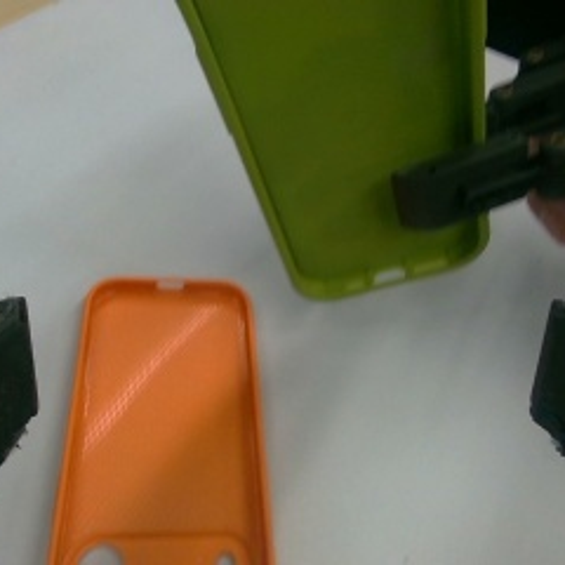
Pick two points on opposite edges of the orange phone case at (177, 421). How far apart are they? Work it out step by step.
Physical size ≈ 7.6 cm
Opposite edges: (69, 421), (260, 421)
Apparent size = 260 − 69 = 191 px
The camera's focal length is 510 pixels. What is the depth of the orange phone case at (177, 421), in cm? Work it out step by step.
Depth = focal length × physical size ÷ apparent size = 510 × 7.6 ÷ 191 = 20.3 cm
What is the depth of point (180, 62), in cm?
35.5
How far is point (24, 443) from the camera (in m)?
0.20
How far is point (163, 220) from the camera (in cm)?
27.2
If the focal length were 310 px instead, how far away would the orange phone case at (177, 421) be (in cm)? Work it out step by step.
Depth = focal length × physical size ÷ apparent size = 310 × 7.6 ÷ 191 = 12.3 cm
